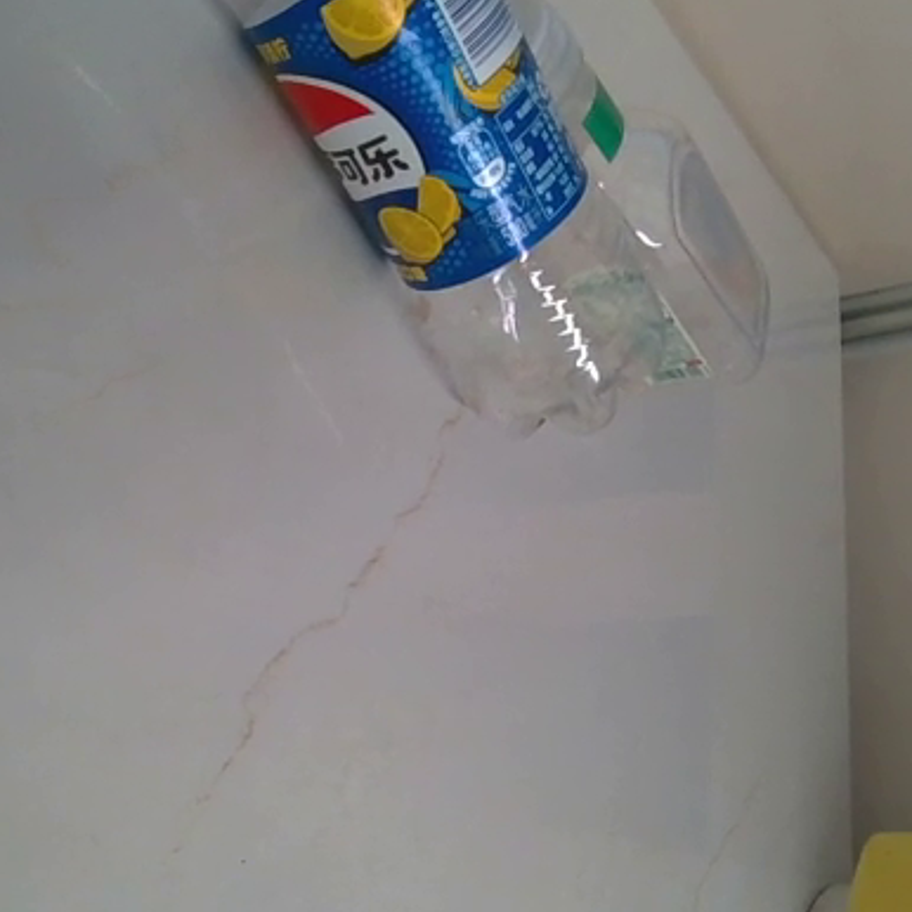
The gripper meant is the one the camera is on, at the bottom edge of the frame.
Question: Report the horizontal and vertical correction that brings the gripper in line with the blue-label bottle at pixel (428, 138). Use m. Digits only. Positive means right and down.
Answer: 0.011, -0.062

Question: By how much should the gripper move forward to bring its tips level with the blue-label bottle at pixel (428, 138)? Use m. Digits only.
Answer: 0.168

